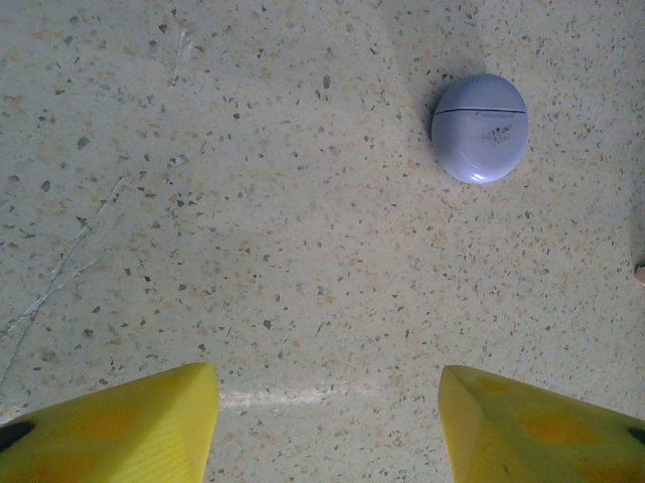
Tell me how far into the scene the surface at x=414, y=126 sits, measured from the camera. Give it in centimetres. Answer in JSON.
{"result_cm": 18.3}
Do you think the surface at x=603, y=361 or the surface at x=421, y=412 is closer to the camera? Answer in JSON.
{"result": "surface at x=421, y=412"}
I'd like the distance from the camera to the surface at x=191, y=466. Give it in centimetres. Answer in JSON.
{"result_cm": 8.0}
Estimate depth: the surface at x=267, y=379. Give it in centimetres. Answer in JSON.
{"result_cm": 17.1}
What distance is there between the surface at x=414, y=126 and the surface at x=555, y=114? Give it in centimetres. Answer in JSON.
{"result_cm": 9.6}
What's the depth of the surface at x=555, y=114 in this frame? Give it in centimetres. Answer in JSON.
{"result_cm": 21.8}
